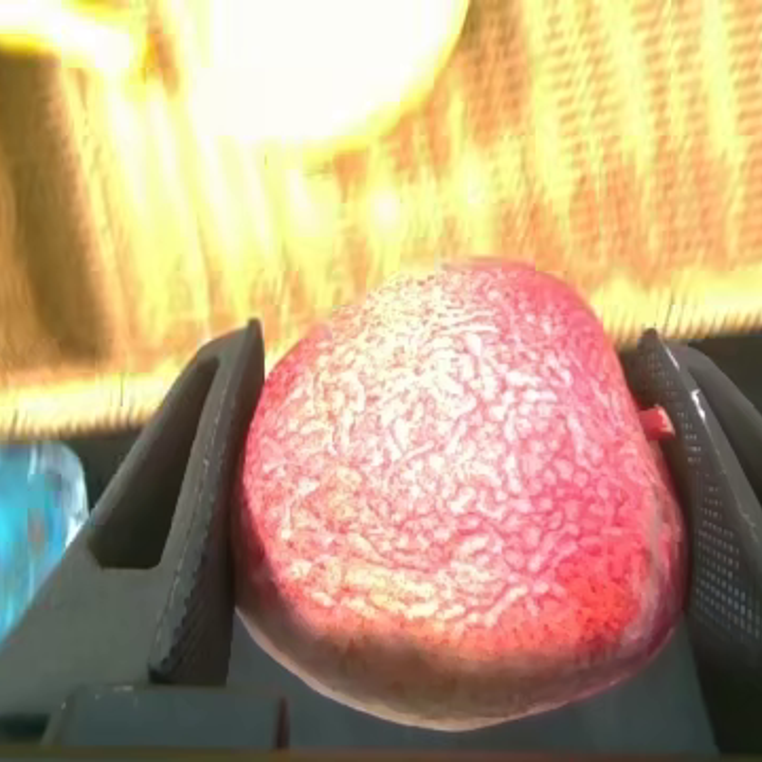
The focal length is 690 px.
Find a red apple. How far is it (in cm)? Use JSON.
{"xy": [458, 517], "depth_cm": 8.6}
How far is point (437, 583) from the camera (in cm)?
8.5
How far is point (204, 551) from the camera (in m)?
0.087
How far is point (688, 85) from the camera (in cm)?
22.1
